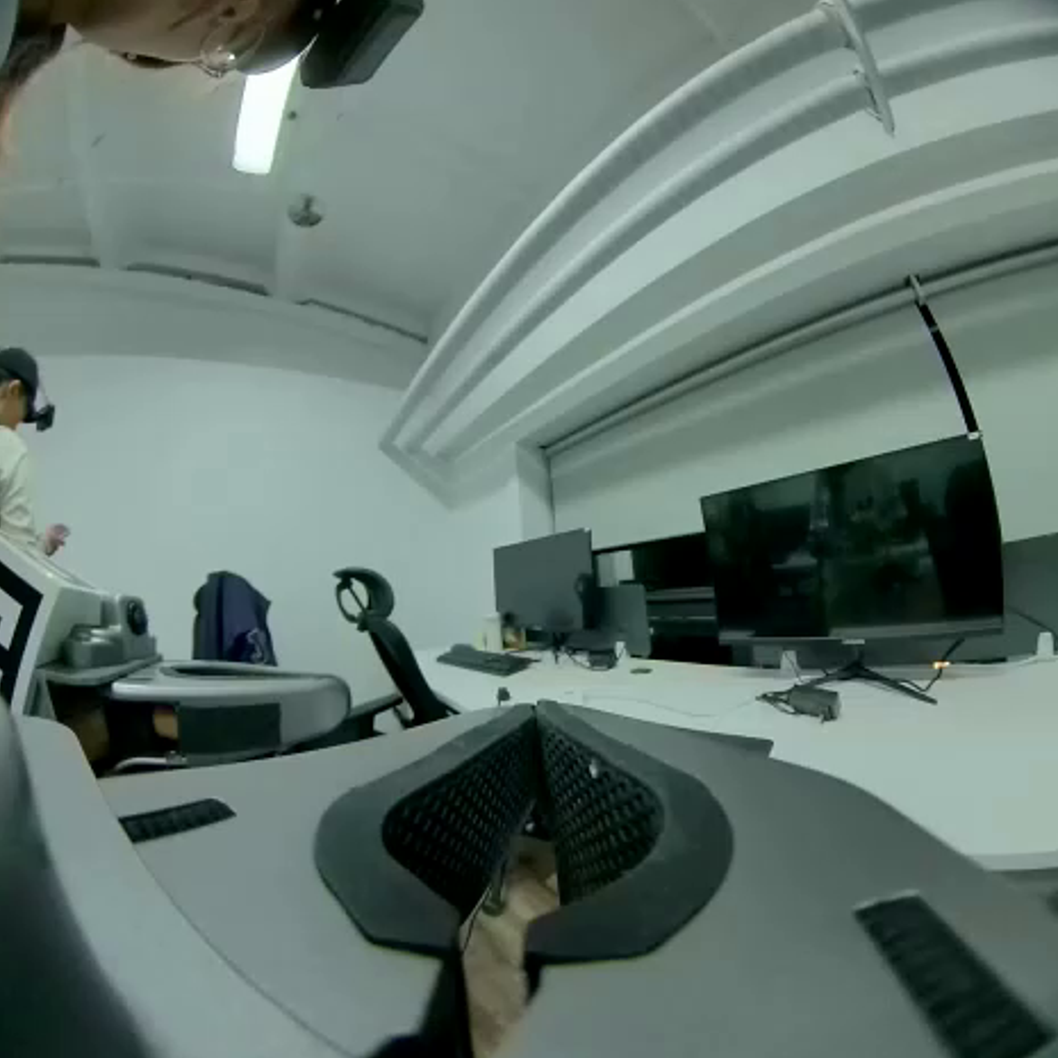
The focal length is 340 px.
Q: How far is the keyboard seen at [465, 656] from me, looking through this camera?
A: 124 cm
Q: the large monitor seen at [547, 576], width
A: 35 cm
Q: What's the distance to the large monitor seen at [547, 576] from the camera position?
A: 126 cm
